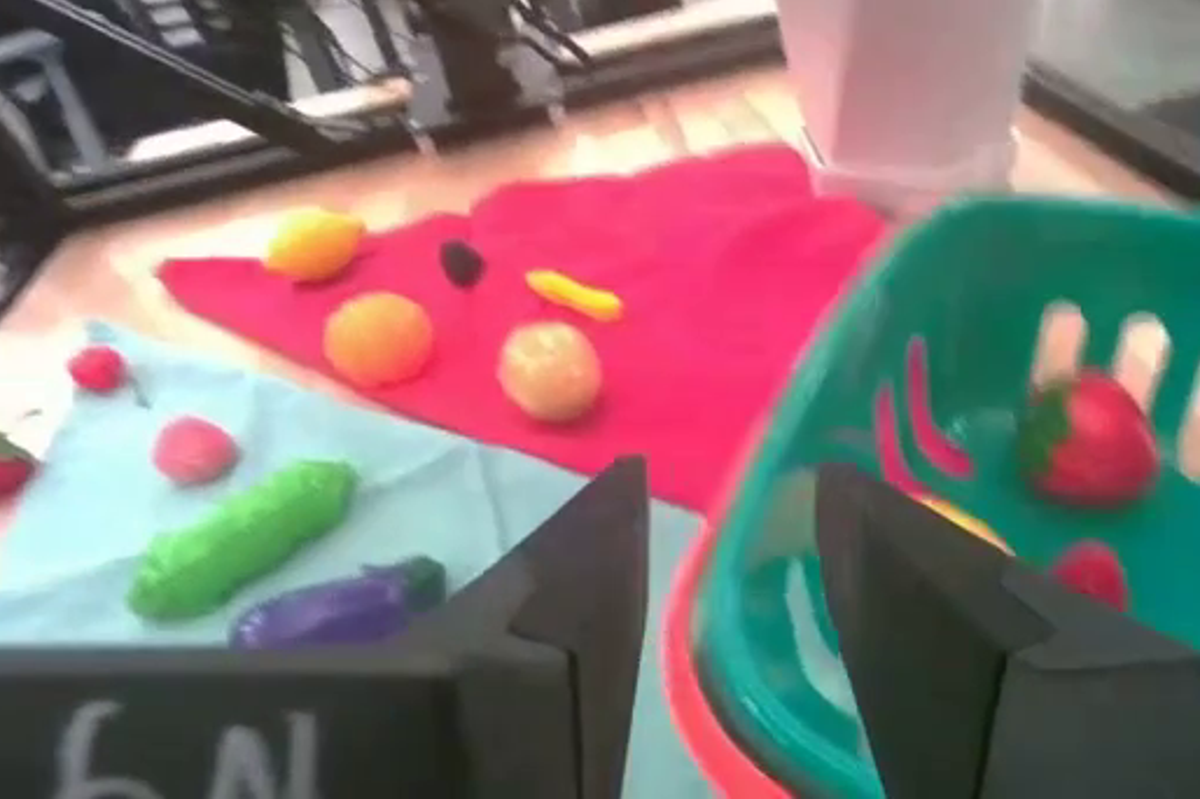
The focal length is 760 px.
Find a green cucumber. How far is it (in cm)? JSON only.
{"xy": [215, 554], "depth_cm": 29.3}
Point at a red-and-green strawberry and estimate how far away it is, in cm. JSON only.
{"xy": [1086, 447], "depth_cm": 25.7}
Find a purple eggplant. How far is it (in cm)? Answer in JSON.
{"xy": [356, 610], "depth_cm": 26.1}
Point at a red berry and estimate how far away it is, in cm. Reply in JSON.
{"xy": [96, 367], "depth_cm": 41.2}
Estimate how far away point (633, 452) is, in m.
0.321
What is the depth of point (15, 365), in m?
0.463
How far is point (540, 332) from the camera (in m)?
0.343
